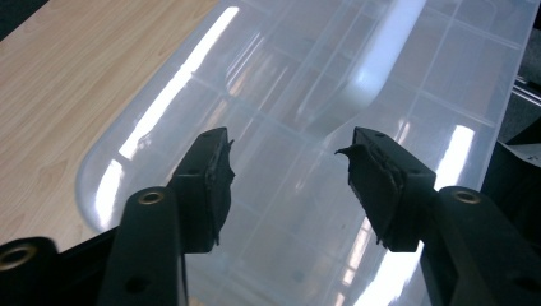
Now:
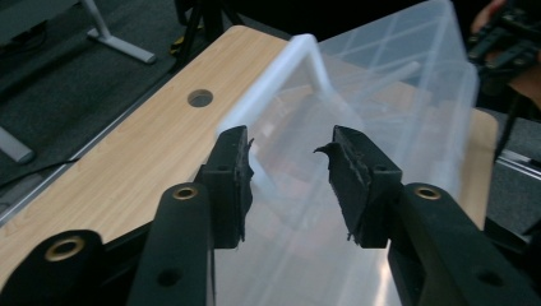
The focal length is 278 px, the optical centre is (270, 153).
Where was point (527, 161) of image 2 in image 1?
[525, 83]
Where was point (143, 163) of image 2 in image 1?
[86, 49]
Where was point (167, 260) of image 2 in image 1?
on the gripper
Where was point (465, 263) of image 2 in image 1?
on the gripper
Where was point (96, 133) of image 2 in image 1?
hidden
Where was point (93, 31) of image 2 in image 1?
out of view
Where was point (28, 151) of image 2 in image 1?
out of view
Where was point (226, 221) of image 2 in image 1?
on the gripper
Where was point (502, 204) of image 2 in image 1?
hidden
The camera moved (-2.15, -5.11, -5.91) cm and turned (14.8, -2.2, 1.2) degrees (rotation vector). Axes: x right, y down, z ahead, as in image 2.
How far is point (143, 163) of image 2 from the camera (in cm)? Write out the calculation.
Match in image 1: (86, 49)
Lens distortion: small
With the camera's turn undone = (86, 49) rotated by (-14.8, 2.2, -1.2) degrees = (109, 130)
Disparity in x = 109 - 143 = -34 px
Pixels from centre = 109 - 270 = -161 px
Depth = (focal length · move right - pixels from centre · move ahead) / disparity = (278 · (-2.15) - (-161) · (-5.91)) / (-34) = (-597.7 - 951.51) / (-34) = -1549.21 / (-34) = 45.6 cm
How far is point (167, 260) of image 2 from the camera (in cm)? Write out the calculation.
Match in image 1: it moves with the camera, so can't triangulate
Estimated depth ≈ 5.3 cm
